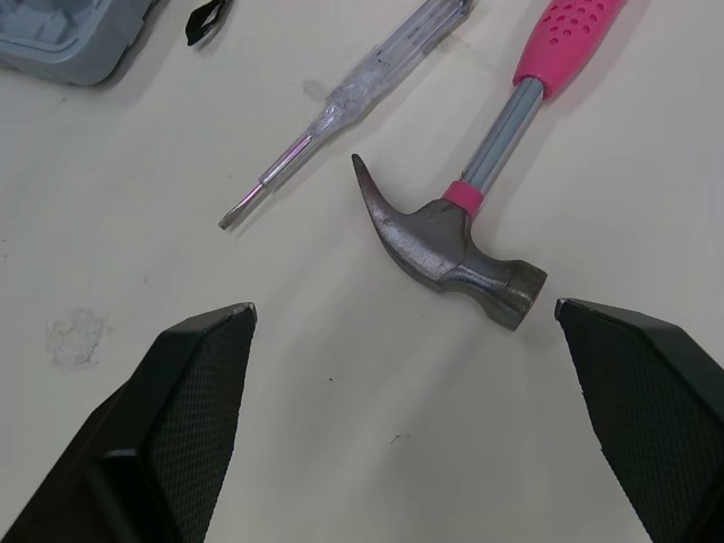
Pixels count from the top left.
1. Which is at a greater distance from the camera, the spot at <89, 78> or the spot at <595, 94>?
spot at <89, 78>
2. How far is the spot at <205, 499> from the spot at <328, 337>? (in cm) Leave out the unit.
7.6
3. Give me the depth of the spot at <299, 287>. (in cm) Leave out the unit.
15.2
